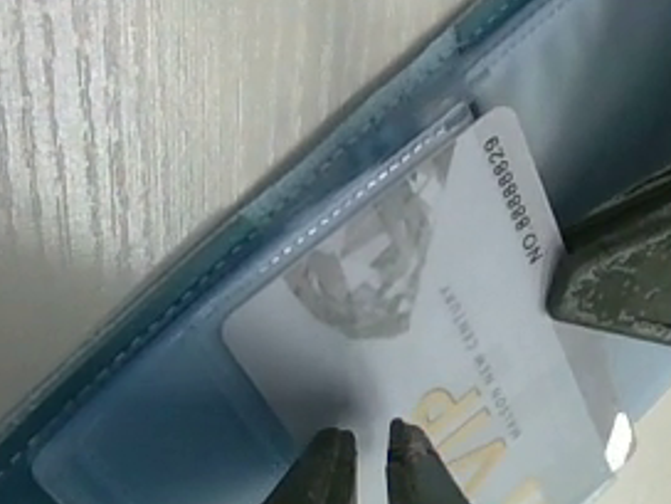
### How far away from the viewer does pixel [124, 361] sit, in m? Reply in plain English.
The estimated depth of pixel [124, 361] from the camera is 0.128m.

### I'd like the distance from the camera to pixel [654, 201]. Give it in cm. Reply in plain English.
Pixel [654, 201] has a depth from the camera of 15.7cm.

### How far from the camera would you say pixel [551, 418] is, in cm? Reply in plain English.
Pixel [551, 418] appears at a camera distance of 17.6cm.

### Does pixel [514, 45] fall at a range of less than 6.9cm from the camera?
no

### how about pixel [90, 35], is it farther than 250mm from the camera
no

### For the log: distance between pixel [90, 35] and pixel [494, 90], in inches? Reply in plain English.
In the real scene, pixel [90, 35] and pixel [494, 90] are separated by 2.5in, point to point.

